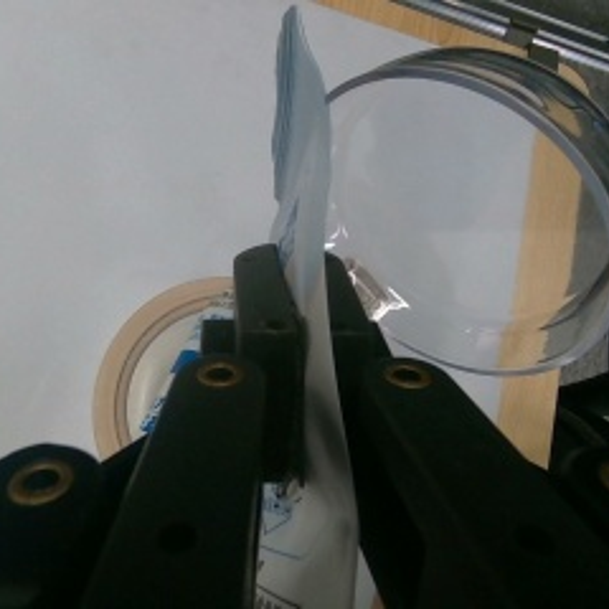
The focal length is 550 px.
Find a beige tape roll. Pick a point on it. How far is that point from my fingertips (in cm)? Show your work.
Where the fingertips would meet: at (295, 314), depth ≈ 11.2 cm
Beige tape roll: at (145, 343), depth ≈ 16.5 cm
Ahead = object depth − fingertip depth = 16.5 − 11.2 = 5.3 cm
Right of the fingertips ≈ -4.0 cm
Down from the fingertips ≈ 1.0 cm
Total distance = √(ahead² + right² + down²) = √(5.3² + (-4.0)² + 1.0²) = 6.7 cm
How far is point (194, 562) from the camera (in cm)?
4.9
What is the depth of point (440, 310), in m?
0.154
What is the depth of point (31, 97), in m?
0.272
